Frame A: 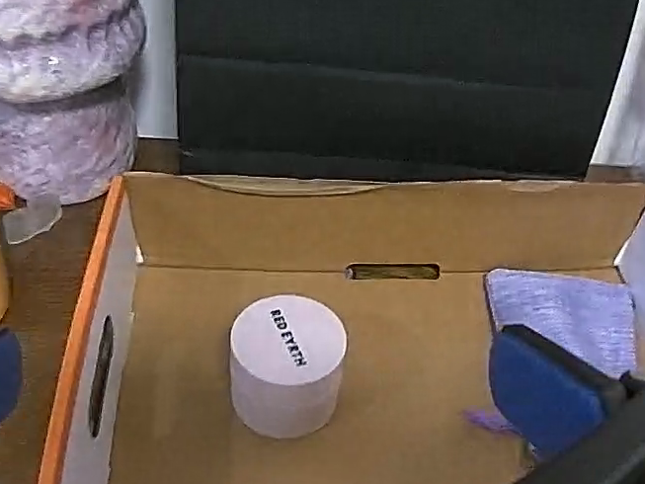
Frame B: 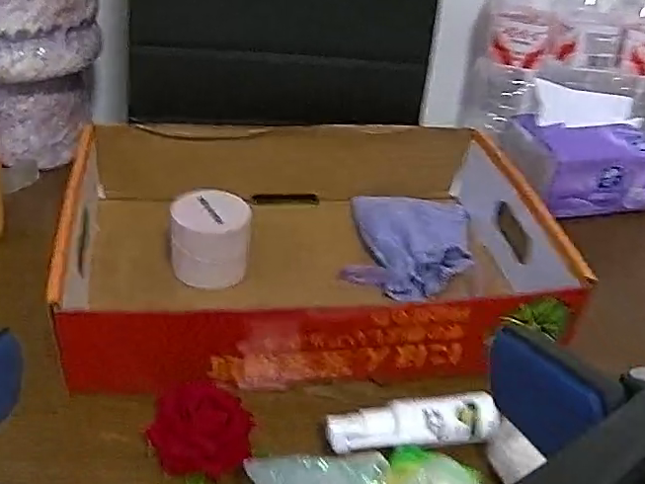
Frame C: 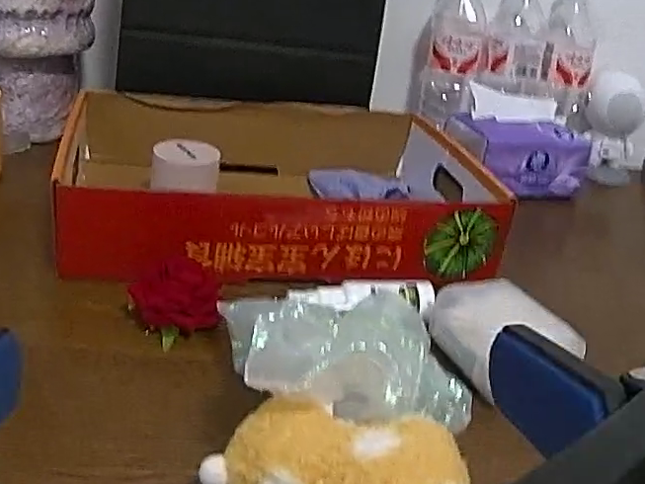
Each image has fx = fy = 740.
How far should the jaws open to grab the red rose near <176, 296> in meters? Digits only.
0.06
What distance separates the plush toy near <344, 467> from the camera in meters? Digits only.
0.27
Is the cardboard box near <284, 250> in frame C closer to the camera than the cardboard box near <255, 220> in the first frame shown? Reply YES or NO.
NO.
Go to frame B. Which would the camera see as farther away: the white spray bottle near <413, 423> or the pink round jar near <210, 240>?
pink round jar
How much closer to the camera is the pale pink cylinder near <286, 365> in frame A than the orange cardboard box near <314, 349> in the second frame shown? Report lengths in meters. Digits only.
0.09
